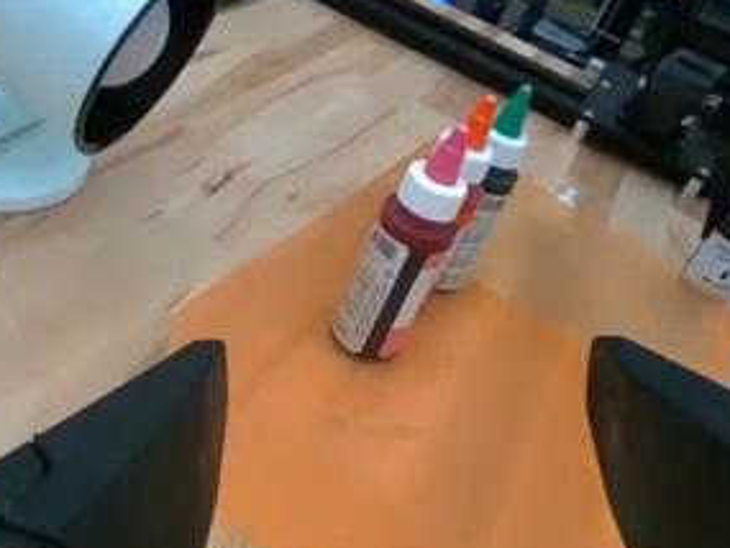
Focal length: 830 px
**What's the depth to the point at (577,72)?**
85.6 cm

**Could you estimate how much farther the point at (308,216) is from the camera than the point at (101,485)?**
43.1 cm

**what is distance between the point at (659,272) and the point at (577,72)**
44.9 cm

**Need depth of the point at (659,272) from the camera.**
46.2 cm

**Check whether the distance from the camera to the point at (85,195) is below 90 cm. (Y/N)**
Y

